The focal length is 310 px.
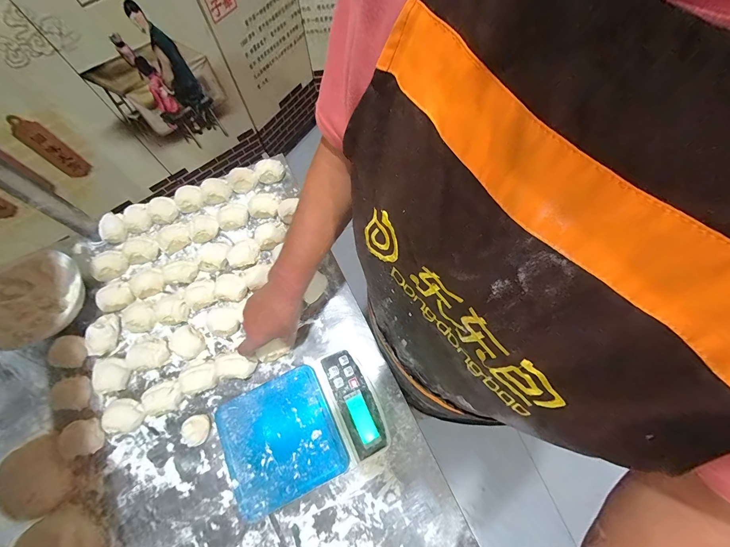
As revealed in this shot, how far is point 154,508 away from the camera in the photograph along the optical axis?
0.426 meters

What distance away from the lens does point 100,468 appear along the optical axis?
441 mm

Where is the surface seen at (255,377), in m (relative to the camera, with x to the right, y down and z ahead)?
(-0.173, 0.164, 0.496)

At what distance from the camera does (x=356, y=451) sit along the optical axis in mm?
418

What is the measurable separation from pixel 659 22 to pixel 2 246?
1.410m

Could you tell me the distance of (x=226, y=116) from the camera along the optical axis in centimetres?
120.4

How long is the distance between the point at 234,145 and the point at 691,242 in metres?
1.484

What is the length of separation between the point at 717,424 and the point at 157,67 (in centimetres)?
126.8

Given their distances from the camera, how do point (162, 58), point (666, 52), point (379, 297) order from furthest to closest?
point (162, 58) > point (379, 297) > point (666, 52)

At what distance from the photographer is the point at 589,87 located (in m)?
0.117

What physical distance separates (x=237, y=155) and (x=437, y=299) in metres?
1.408

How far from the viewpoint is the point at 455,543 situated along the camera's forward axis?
1.326ft

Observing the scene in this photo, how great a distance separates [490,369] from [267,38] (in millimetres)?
1347

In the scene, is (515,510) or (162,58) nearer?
(162,58)

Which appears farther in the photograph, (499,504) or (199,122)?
(199,122)

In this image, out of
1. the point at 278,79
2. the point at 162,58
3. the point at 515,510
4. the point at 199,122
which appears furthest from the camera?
the point at 278,79

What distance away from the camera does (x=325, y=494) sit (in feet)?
1.418

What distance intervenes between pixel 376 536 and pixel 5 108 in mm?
1144

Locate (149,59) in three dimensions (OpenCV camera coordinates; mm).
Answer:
(-604, -599, 881)

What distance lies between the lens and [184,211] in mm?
602

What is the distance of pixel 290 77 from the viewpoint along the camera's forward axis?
1.318m

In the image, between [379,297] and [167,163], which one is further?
[167,163]

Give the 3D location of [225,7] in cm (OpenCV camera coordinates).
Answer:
(-41.4, -78.9, 93.3)
